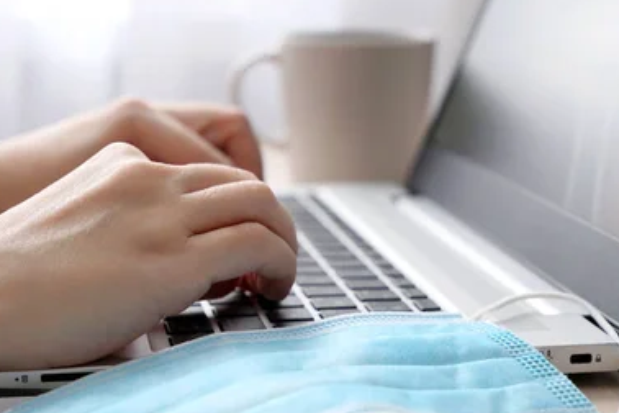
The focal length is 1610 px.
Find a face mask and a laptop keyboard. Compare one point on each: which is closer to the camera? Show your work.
Face mask: pixel (280, 412), depth ≈ 49.8 cm
Laptop keyboard: pixel (315, 289), depth ≈ 64.8 cm
Comparison: 49.8 < 64.8
Closer to the camera: face mask
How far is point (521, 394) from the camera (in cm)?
53.2
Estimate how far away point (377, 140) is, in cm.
88.3
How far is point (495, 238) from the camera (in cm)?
74.7
